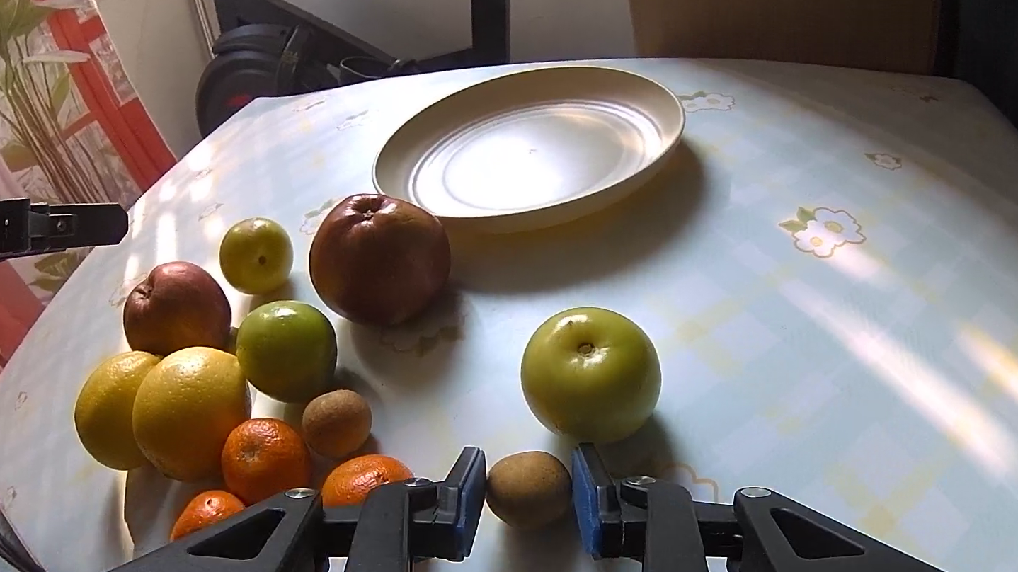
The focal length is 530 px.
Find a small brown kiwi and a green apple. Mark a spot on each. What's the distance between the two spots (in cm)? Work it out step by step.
Small brown kiwi: at (528, 489), depth ~ 13.2 cm
Green apple: at (590, 374), depth ~ 16.2 cm
Difference across the image ~ 3.3 cm
Depth difference = 16.2 - 13.2 = 3.0 cm
Straight-line distance = sqrt(difference across the image**2 + depth difference**2) = sqrt(3.3**2 + 3.0**2) = 4.5 cm
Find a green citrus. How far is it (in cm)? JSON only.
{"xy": [287, 351], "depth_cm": 20.5}
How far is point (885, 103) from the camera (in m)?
0.317
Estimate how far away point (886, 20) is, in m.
0.344
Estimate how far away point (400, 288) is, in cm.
22.9
